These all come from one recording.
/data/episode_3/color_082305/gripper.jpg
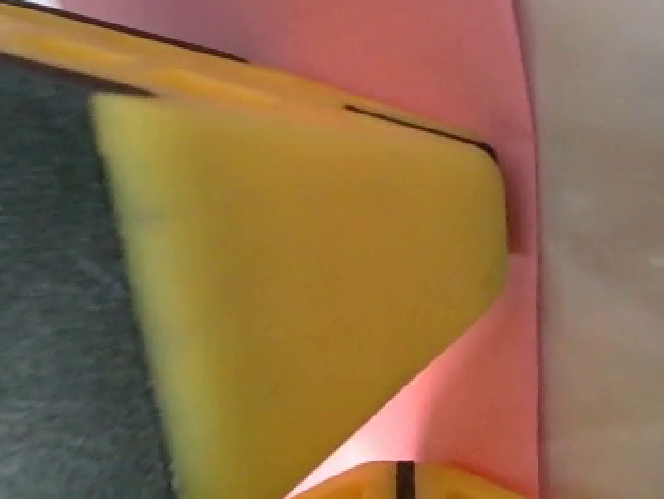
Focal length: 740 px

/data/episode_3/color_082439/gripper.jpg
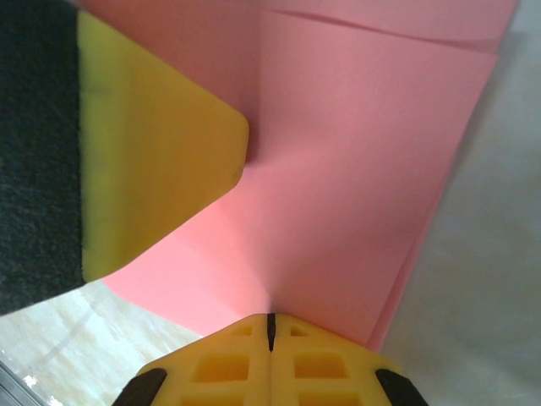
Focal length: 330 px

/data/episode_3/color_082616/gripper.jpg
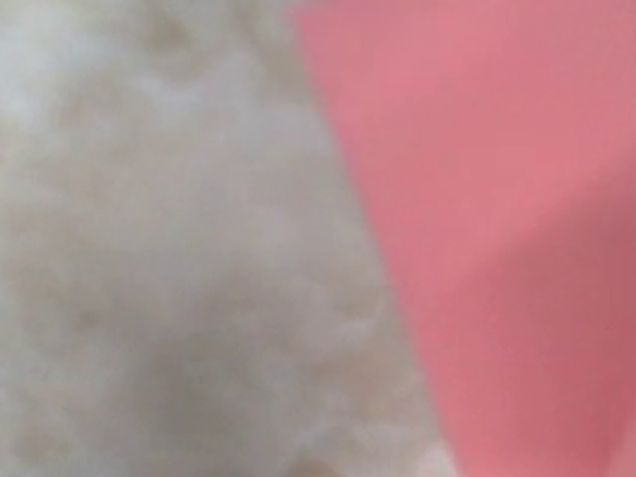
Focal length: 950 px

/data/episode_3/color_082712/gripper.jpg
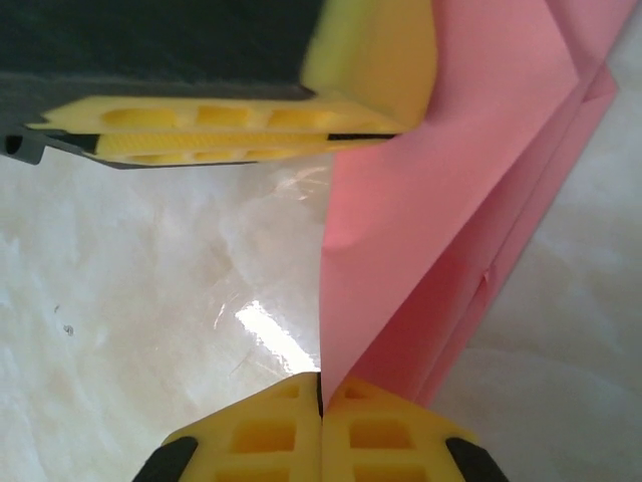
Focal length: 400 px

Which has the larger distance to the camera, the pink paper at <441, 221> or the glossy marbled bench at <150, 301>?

glossy marbled bench

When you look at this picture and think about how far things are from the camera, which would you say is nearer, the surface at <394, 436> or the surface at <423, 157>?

surface at <394, 436>

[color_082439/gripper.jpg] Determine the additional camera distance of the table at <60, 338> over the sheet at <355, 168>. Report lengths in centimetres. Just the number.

9.9

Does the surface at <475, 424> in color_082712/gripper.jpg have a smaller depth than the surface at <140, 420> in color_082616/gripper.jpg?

yes

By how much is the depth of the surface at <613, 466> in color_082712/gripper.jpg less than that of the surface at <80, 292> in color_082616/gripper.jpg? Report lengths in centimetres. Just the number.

16.5

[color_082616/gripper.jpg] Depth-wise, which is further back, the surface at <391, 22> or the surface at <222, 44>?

surface at <222, 44>

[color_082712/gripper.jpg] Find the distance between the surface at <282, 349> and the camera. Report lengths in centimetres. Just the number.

10.9

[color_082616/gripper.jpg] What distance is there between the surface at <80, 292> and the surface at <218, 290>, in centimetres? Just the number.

5.1

